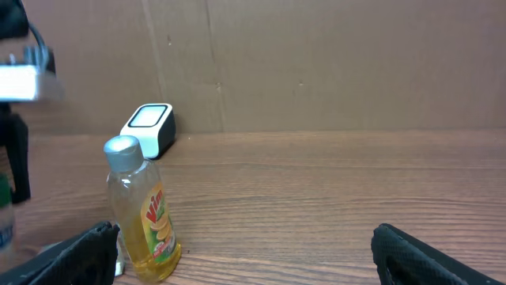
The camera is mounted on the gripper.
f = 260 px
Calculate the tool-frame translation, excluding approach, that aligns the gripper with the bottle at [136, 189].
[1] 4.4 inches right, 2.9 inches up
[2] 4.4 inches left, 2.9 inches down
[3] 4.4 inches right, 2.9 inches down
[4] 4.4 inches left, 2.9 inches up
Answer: 2
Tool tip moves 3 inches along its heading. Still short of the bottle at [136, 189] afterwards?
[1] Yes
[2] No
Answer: 1
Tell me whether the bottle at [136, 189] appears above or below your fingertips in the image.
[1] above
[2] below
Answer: 1
